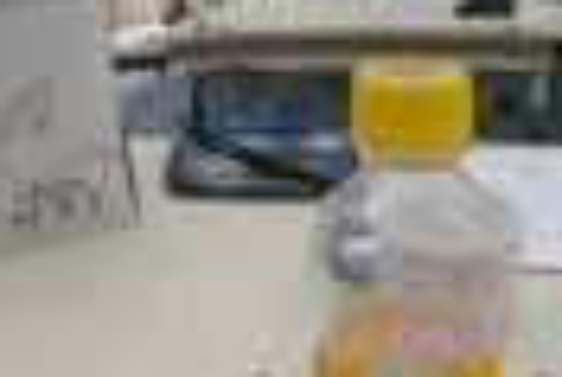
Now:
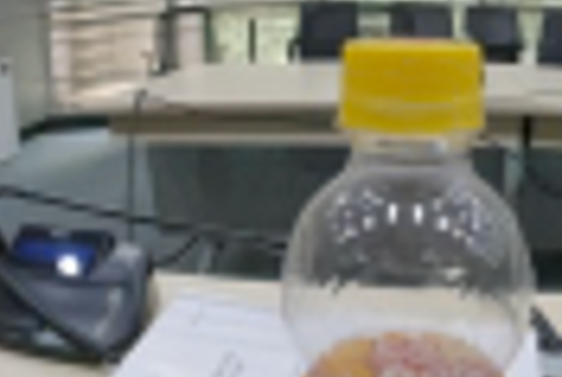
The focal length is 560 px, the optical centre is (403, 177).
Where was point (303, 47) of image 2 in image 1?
out of view
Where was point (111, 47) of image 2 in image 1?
out of view
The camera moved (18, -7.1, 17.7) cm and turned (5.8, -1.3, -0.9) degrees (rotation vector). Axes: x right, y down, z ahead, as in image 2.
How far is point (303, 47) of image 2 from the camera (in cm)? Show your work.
Same point in image 1: out of view, so can't triangulate
Estimated depth ≈ 430.5 cm
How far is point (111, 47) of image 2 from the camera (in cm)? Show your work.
Same point in image 1: out of view, so can't triangulate
Estimated depth ≈ 449.3 cm
